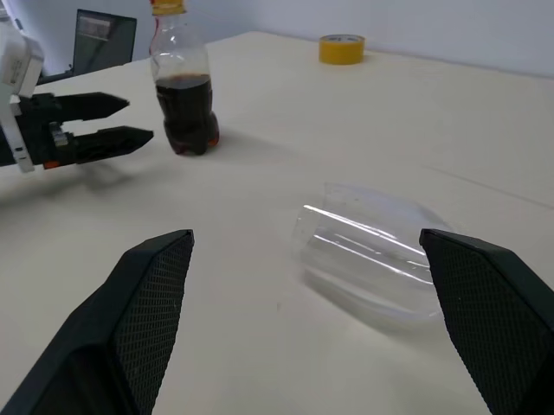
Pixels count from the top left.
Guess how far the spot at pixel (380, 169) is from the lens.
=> 34.5 cm
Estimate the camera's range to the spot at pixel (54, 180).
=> 35.4 cm
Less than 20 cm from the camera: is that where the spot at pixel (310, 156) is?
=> no
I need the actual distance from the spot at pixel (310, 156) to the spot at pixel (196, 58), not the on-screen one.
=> 15.4 cm
